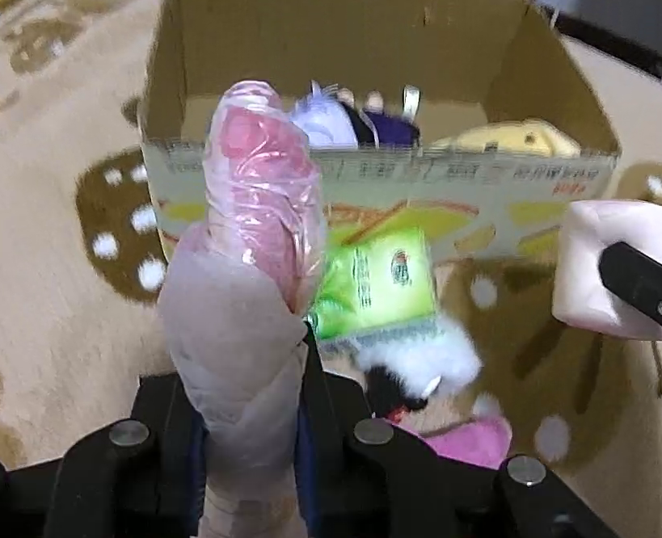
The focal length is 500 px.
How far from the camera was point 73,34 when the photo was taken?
1.265ft

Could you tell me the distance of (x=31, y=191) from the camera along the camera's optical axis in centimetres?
27.9

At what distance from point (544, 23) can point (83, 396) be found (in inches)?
13.94

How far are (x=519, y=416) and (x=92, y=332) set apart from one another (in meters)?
0.245

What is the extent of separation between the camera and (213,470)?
0.299ft

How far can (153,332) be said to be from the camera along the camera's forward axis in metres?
0.257

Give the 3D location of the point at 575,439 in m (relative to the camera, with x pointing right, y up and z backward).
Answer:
(0.150, -0.105, -0.265)

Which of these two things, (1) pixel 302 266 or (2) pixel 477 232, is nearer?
(1) pixel 302 266

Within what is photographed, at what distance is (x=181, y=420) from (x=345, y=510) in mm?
34

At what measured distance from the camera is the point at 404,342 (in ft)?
0.776

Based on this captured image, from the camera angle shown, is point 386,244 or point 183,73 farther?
point 183,73

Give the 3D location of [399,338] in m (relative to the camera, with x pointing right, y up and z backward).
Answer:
(0.033, -0.034, -0.237)

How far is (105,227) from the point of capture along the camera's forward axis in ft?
0.915

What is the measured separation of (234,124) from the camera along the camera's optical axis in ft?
0.355

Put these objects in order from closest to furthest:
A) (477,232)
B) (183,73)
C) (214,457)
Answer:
(214,457)
(477,232)
(183,73)

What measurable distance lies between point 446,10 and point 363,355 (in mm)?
224

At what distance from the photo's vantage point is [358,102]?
357mm

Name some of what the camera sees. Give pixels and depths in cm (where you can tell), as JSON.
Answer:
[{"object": "yellow plush", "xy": [499, 142]}, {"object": "green tissue pack", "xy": [374, 284], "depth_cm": 24.1}, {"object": "purple-haired doll", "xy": [328, 122], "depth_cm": 26.6}, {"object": "open cardboard box", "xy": [385, 174], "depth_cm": 21.3}, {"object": "white fluffy toy", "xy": [418, 360], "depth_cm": 23.4}]
